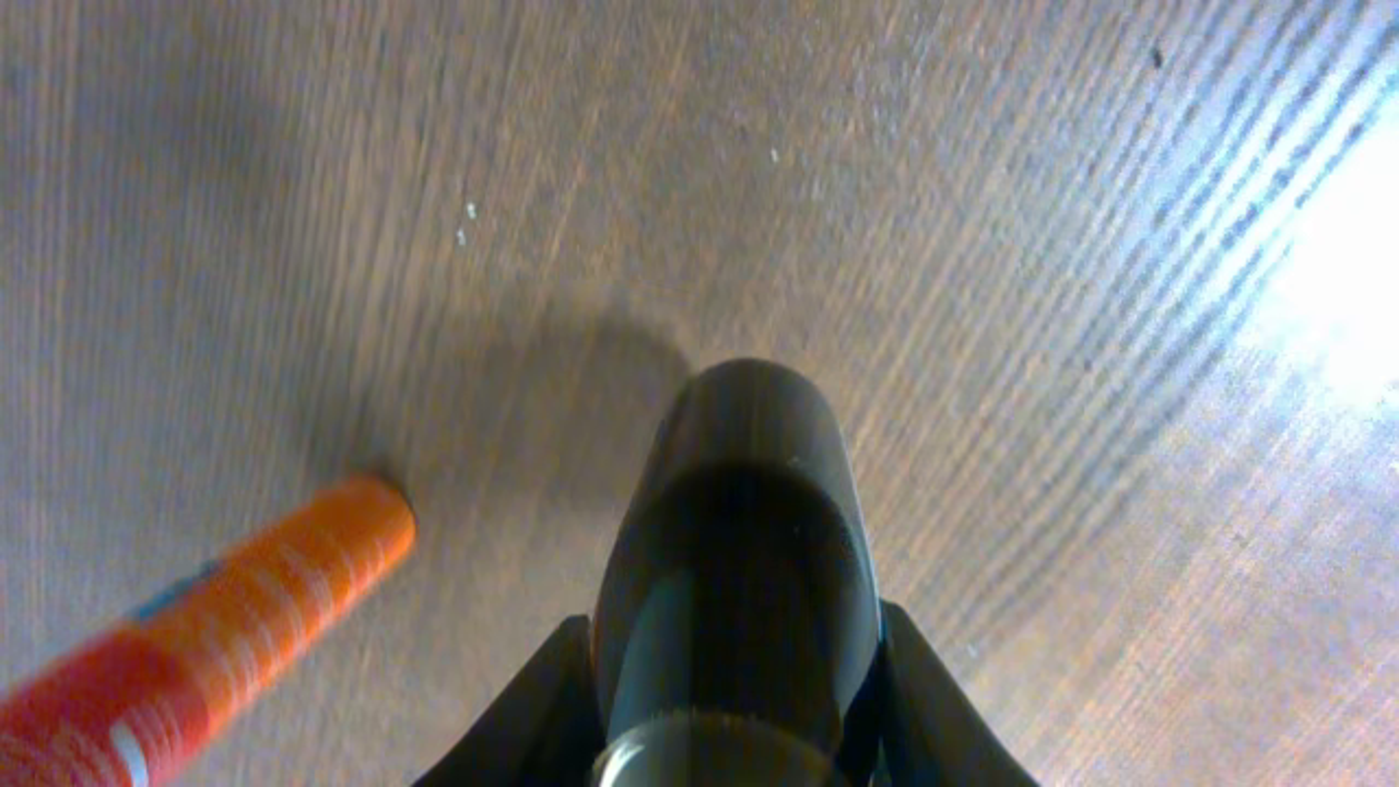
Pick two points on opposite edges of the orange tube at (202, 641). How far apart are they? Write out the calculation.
True span ≈ 2.7 cm
Edges: (170, 591), (245, 707)
Span in the image = √((245 − 170)² + (707 − 591)²) = 138 px
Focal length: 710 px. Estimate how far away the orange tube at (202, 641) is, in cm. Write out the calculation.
Distance from the camera = focal length × true span / span in the image = 710 × 2.7 / 138 = 13.9 cm
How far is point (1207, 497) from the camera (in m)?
0.163
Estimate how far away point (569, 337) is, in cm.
17.4
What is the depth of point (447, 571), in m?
0.198
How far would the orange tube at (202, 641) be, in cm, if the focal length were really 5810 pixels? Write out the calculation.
Distance from the camera = focal length × true span / span in the image = 5810 × 2.7 / 138 = 113.7 cm
